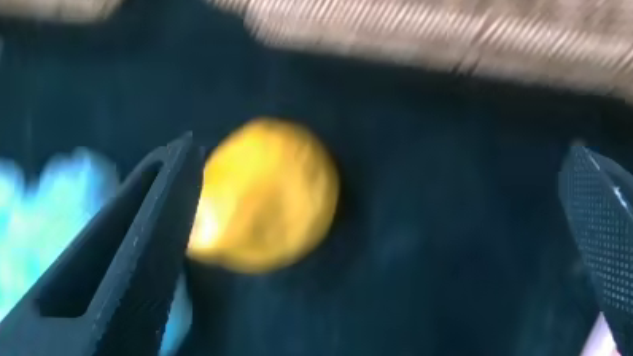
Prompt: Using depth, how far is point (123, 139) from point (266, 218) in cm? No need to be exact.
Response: 14 cm.

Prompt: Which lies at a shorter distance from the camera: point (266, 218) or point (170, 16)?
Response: Point (266, 218).

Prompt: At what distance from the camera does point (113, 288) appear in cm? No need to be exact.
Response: 8 cm.

